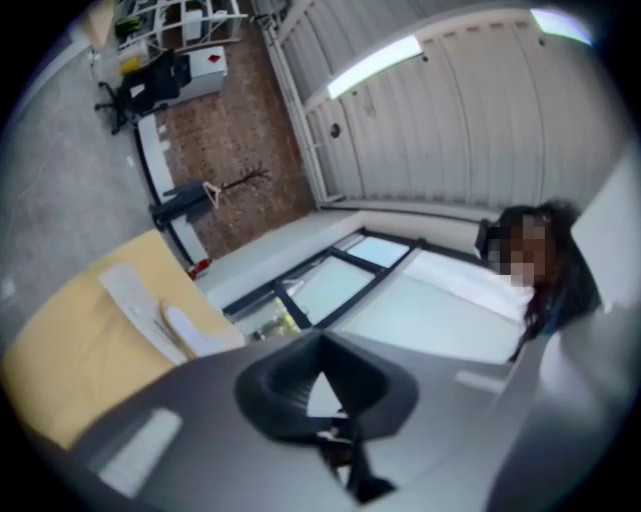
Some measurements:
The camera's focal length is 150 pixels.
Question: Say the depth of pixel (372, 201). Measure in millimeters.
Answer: 2120 mm

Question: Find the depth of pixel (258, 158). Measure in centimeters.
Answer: 219.8 cm

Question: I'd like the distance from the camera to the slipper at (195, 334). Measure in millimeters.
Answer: 301 mm

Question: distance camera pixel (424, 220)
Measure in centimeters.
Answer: 149.2 cm

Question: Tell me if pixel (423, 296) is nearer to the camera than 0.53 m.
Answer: nope

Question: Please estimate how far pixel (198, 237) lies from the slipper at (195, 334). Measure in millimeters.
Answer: 2430 mm

